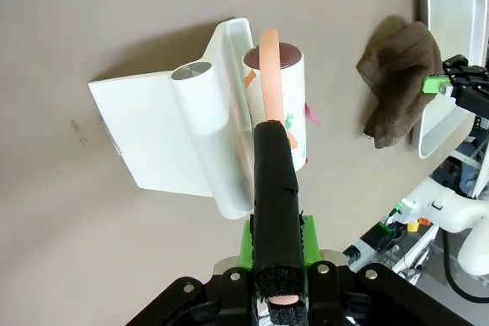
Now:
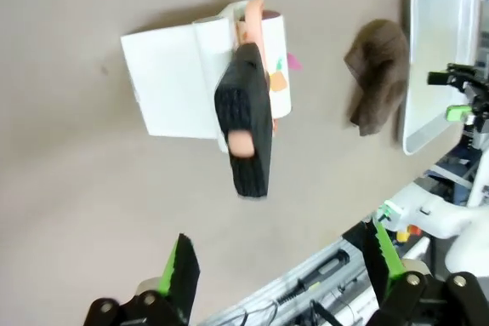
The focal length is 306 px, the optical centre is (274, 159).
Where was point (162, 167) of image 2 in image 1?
[159, 216]
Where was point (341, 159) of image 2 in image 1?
[353, 173]
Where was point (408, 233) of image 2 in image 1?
[418, 224]
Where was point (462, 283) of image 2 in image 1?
on the gripper
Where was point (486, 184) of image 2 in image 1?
out of view
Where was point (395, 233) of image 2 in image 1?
[406, 225]
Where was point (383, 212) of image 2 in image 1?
[395, 207]
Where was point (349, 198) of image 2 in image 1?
[361, 209]
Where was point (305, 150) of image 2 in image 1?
[315, 171]
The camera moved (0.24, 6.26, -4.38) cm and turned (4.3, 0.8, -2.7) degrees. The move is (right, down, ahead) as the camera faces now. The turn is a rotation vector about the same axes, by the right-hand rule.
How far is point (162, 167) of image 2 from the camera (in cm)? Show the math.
Match in image 1: (159, 216)
Lens distortion: too large to triangulate
Depth by eye: about 32.2 cm
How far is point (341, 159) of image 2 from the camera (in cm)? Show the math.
Match in image 1: (353, 173)
Lens distortion: small
With the camera's turn undone = (353, 173) rotated by (-4.3, -0.8, 2.7) degrees = (348, 200)
Shift in y = 200 - 159 = 41 px
Pixels from centre = 200 - 159 = 41 px
Depth = (focal length * move down - pixels from centre * move ahead) / shift = (306 * 6.26 - 41 * (-4.38)) / 41 = (1915.56 - (-179.58)) / 41 = 2095.14 / 41 = 51.1 cm
